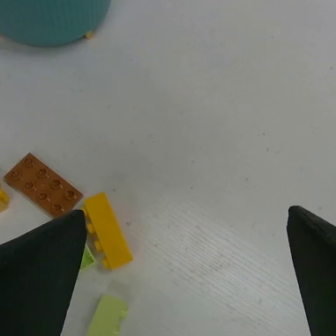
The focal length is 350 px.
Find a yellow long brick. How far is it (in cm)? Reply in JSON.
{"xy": [107, 229], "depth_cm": 29.0}
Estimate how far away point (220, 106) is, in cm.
39.0
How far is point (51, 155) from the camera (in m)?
0.331
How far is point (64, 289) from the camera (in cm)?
12.5
